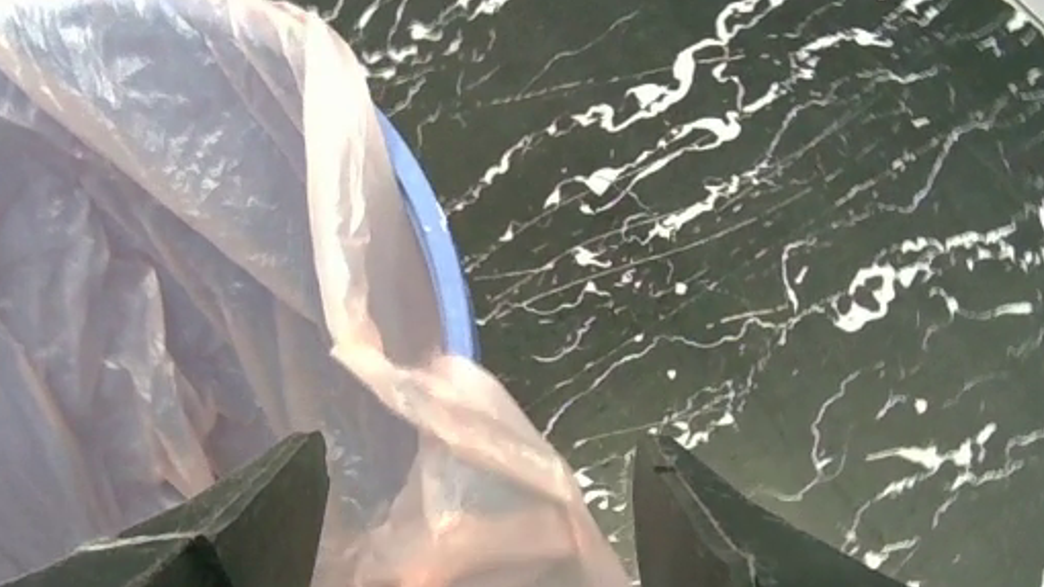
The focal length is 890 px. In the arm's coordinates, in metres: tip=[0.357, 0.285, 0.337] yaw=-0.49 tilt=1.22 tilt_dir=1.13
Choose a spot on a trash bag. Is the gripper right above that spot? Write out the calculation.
Trash bag: at (80, 285)
Spot straight below the gripper: (510, 496)
Offset right in the picture ≈ -0.181 m
Offset up in the picture ≈ 0.106 m
Picture right, in the arm's axes = (cos(yaw), sin(yaw)) = (cos(-0.49), sin(-0.49)) = (0.882, -0.471)
Picture up, in the arm's axes = (-sin(yaw), cos(yaw)) = (0.471, 0.882)
Move = offset right × picture right + offset up × picture up = -0.181 × (0.882, -0.471) + 0.106 × (0.471, 0.882) = (-0.110, 0.179) m
Goal = tip + move = (0.357, 0.285) + (-0.110, 0.179) = (0.247, 0.464) m
Length of the move = √((-0.110)² + 0.179²) = 0.210 m
Lined up (within 0.02 m)? 0.210 ≥ 0.02, so no
